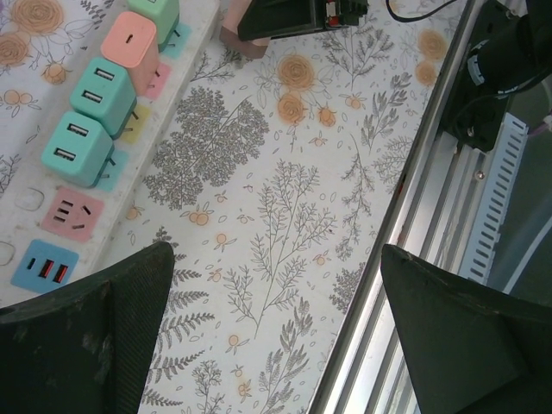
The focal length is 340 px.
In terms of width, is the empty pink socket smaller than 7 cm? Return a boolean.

true

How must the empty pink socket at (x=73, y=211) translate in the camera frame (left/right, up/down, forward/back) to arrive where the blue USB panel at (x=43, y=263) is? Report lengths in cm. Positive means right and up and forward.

-1.6, -3.7, -1.0

